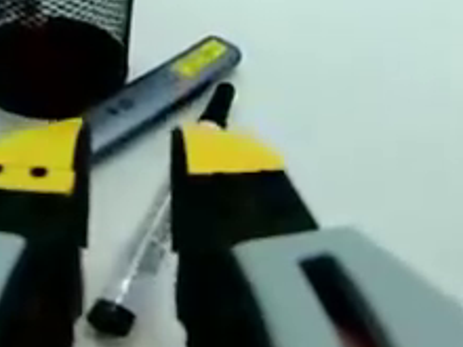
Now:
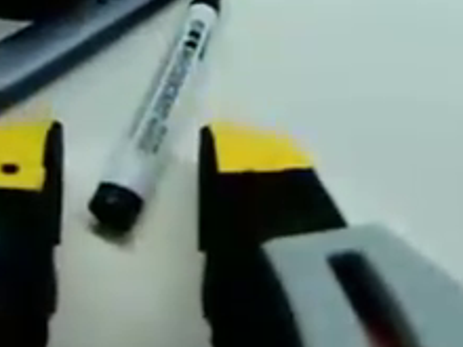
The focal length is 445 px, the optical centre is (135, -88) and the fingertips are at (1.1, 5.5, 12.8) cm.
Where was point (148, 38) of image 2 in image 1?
[154, 153]
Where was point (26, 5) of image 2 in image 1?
[35, 105]
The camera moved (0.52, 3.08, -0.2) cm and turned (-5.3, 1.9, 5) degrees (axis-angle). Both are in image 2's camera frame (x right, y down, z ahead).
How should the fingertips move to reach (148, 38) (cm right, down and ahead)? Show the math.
Same point in image 1: (154, 153)
Lens distortion: too large to triangulate
Depth by eye ≈ 18.1 cm
Right of the camera ≈ 0.5 cm
Down from the camera ≈ 5.3 cm
From the fingertips = (right, down, depth) - fingertips = (0.5, 5.3, 18.1) - (1.1, 5.5, 12.8) = (-0.6, -0.2, 5.3) cm
Would closing now pinch that exact spot? no
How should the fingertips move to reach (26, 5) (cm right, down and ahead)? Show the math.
Same point in image 1: (35, 105)
Lens distortion: too large to triangulate
Depth by eye ≈ 18.7 cm
Right of the camera ≈ -4.8 cm
Down from the camera ≈ 4.1 cm
From the fingertips = (right, down, depth) - fingertips = (-4.8, 4.1, 18.7) - (1.1, 5.5, 12.8) = (-5.9, -1.4, 5.9) cm
Would closing now pinch that exact spot? no
